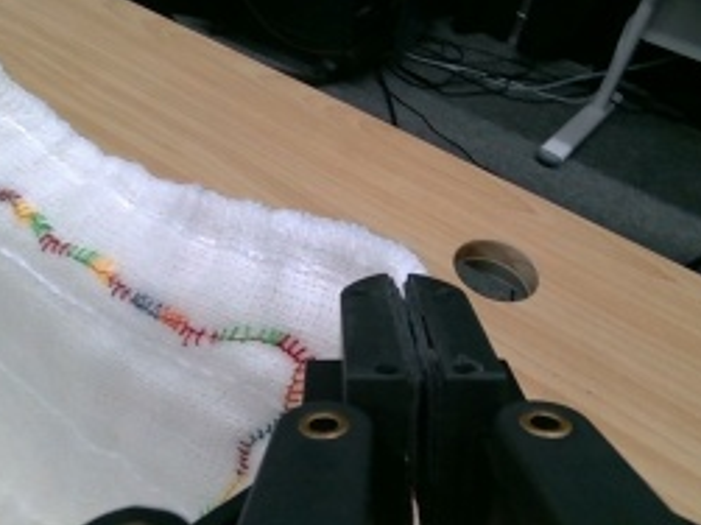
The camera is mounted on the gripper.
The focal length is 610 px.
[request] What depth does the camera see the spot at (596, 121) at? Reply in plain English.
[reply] The range from the camera to the spot at (596, 121) is 177 cm.
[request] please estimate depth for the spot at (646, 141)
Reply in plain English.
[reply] The spot at (646, 141) is at a depth of 181 cm.
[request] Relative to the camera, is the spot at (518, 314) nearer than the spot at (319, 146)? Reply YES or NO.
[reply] YES
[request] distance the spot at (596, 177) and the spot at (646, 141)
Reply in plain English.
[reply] Measured in 3D, the distance from the spot at (596, 177) to the spot at (646, 141) is 31 cm.
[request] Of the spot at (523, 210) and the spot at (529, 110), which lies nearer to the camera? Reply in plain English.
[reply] Between the spot at (523, 210) and the spot at (529, 110), the one closer to the camera is the spot at (523, 210).
